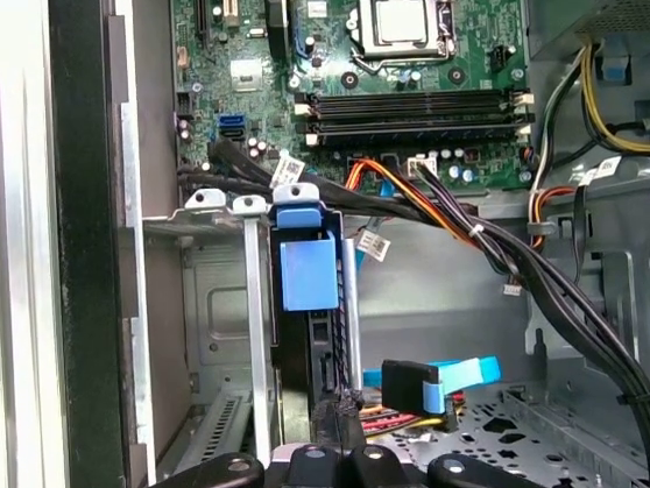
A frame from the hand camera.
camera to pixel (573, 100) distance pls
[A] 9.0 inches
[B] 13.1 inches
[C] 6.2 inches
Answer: B
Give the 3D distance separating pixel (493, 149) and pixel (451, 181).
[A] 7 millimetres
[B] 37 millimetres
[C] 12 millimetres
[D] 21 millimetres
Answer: B
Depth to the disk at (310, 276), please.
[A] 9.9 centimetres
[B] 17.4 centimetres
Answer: B
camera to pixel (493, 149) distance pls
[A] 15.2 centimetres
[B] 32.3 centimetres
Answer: B
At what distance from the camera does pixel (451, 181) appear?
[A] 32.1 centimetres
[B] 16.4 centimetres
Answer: A
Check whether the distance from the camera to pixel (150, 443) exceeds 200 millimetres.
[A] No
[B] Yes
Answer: A
